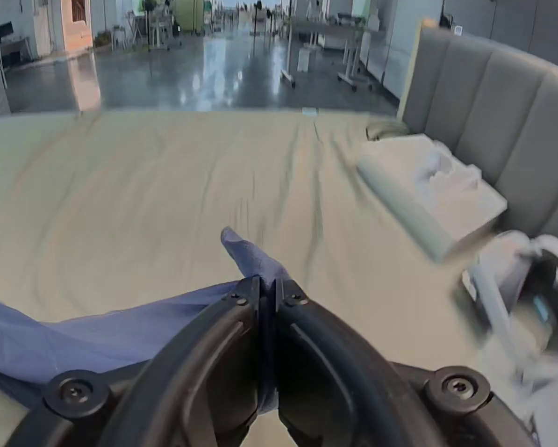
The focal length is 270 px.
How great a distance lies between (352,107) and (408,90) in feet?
5.573

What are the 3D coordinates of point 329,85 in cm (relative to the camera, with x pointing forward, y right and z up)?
(280.7, 62.1, 160.0)

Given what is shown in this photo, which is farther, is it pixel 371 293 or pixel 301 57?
pixel 301 57

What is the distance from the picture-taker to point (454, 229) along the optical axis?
37.3cm

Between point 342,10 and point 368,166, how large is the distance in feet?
18.330

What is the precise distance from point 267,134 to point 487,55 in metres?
0.595

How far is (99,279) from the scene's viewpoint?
1.038 feet

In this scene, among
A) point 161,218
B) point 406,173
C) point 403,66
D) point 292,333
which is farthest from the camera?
point 403,66

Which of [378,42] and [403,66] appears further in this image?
[378,42]

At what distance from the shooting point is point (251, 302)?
0.298 feet

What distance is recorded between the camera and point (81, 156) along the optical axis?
1.688ft

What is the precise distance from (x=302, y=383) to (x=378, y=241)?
0.383 metres

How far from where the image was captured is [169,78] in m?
2.793

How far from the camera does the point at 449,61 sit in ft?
1.722

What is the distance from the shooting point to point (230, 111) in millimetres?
762

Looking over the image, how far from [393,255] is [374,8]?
144.96 inches

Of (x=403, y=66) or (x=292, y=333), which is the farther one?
(x=403, y=66)

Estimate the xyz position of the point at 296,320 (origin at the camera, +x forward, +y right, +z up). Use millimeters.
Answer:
(81, 5, -31)

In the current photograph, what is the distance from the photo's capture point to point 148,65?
3.293m

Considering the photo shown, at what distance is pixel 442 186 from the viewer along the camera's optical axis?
417 mm

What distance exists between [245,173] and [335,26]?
2.789 m

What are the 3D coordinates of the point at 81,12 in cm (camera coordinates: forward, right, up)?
(397.7, -513.4, 510.8)

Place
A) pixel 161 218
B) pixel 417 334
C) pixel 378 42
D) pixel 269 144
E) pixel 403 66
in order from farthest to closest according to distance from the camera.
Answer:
pixel 378 42 > pixel 403 66 > pixel 269 144 > pixel 161 218 > pixel 417 334
